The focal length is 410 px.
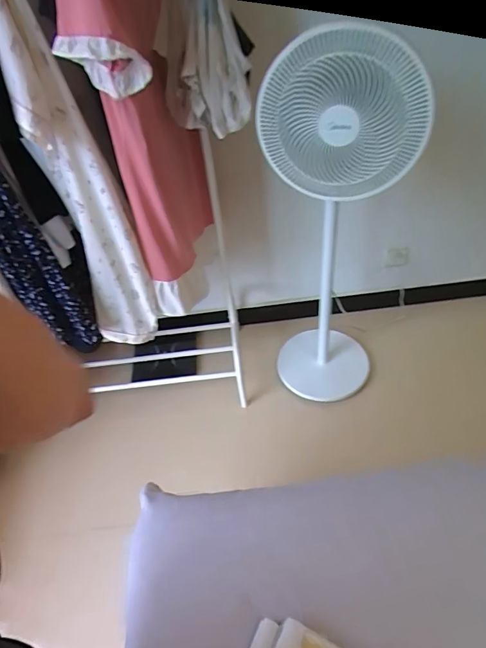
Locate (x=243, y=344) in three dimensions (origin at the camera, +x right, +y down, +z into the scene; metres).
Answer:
(0.001, 0.080, 1.594)

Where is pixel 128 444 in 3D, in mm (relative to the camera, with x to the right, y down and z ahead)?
(-378, 399, 1374)

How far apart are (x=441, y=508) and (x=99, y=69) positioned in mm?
918

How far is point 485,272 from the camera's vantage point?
4.959ft

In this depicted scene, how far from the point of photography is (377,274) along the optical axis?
4.969 ft

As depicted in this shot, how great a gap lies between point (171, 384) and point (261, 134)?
87.6cm

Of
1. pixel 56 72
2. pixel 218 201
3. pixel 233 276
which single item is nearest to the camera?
pixel 56 72

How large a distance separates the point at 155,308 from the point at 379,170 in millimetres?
648

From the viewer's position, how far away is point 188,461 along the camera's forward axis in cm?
138.9

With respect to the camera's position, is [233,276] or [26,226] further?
[233,276]

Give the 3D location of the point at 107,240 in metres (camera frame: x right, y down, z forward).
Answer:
(-0.302, -0.186, 0.926)

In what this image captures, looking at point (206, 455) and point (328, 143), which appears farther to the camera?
point (206, 455)

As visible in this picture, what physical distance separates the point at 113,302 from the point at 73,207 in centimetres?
25.6

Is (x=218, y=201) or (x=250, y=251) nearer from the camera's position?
(x=218, y=201)

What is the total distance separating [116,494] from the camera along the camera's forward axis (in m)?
1.329

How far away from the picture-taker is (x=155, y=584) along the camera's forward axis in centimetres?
68.9

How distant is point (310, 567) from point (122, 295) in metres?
0.719

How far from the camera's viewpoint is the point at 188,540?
72.0 cm

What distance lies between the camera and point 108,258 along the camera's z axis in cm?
95.1

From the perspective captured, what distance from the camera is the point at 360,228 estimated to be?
1.333 metres

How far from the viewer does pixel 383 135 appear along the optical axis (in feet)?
2.628

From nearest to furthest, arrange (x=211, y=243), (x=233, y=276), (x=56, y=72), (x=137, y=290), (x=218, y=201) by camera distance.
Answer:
(x=56, y=72) < (x=137, y=290) < (x=218, y=201) < (x=211, y=243) < (x=233, y=276)

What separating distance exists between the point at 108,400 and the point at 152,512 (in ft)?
2.338
